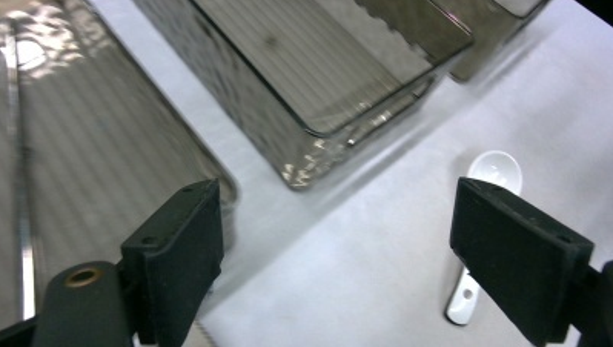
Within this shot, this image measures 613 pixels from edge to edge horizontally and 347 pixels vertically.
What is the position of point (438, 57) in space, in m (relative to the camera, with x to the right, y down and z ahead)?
(0.103, -0.091, 0.258)

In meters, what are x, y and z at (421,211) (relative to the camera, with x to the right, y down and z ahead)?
(0.087, 0.028, 0.249)

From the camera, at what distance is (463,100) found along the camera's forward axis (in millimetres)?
309

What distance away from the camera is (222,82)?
0.233m

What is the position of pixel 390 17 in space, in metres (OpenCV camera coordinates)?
(0.070, -0.130, 0.275)

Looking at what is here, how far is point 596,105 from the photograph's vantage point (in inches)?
13.38

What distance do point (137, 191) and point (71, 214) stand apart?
3.9cm

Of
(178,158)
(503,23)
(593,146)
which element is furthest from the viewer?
(593,146)

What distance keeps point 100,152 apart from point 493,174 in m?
0.290

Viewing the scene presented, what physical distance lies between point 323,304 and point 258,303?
4.0 centimetres

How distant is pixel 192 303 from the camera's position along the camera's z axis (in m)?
0.078

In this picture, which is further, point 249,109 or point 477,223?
point 249,109

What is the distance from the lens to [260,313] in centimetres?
19.9

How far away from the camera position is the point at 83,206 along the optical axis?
0.209 m

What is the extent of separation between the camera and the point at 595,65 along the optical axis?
372 mm

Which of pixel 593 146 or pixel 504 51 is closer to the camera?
pixel 593 146

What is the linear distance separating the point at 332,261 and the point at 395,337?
6.0cm

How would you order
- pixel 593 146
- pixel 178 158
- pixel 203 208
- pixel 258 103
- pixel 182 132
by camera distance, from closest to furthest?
1. pixel 203 208
2. pixel 182 132
3. pixel 258 103
4. pixel 178 158
5. pixel 593 146

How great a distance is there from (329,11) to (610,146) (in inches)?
11.93

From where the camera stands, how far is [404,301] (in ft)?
0.712

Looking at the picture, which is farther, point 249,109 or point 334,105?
point 334,105

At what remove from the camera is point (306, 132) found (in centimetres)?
17.2

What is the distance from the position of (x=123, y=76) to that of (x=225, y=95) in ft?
0.232
